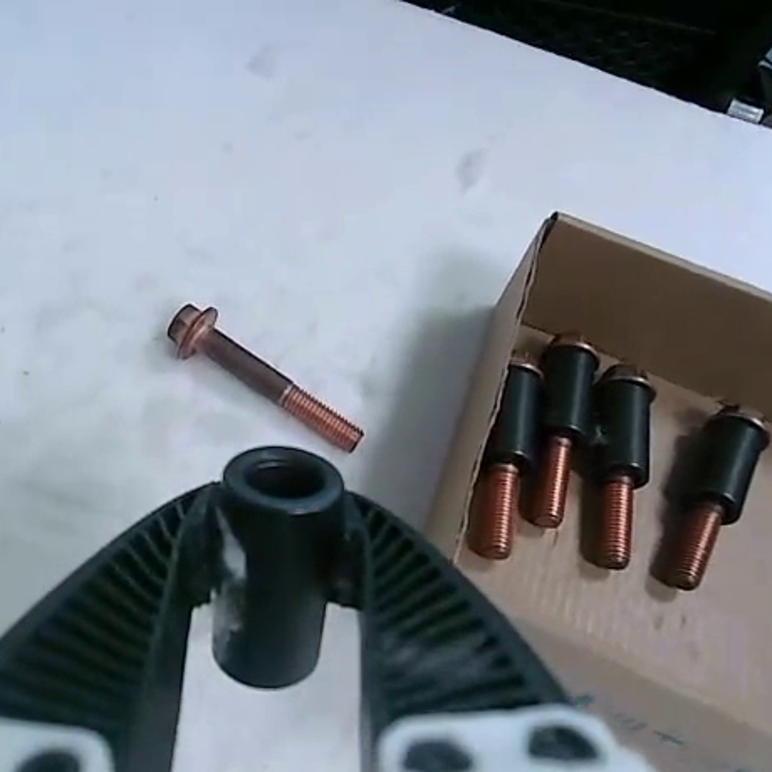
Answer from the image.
Q: Along the viewing direction, how far away is the black sleeve, in m? Round it.
A: 0.12
Q: How much jaw opening does the black sleeve require, in m? Round it.
A: 0.02
Q: The black sleeve: how long, in m? Round it.
A: 0.04
